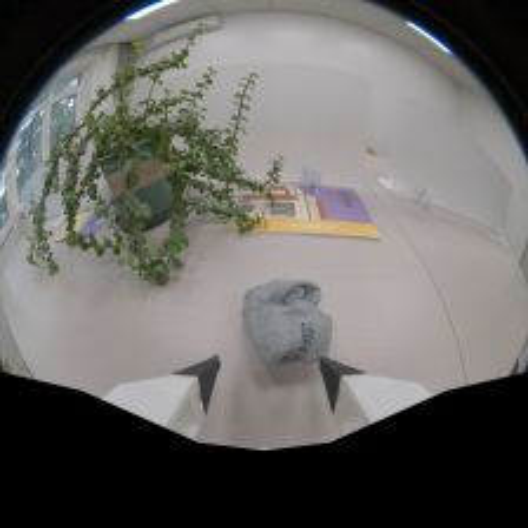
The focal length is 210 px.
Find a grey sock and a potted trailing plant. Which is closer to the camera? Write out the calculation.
Grey sock: at (284, 319), depth: about 16.7 cm
Potted trailing plant: at (142, 189), depth: about 29.9 cm
Comparison: 16.7 < 29.9
Answer: grey sock
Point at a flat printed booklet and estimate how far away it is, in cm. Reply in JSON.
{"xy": [319, 213], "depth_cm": 37.2}
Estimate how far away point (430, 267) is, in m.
0.27
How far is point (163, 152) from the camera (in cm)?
26.7
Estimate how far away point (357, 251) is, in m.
0.30
